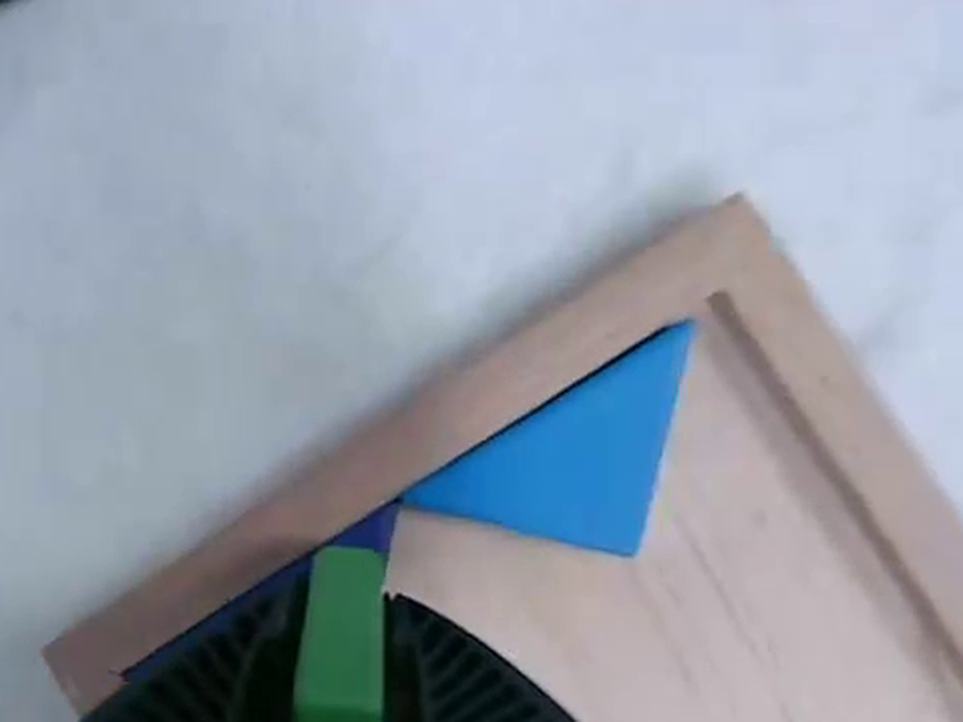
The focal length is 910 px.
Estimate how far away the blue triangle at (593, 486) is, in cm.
13.8
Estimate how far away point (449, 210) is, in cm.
14.5
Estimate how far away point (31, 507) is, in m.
0.155
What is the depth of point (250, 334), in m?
0.149
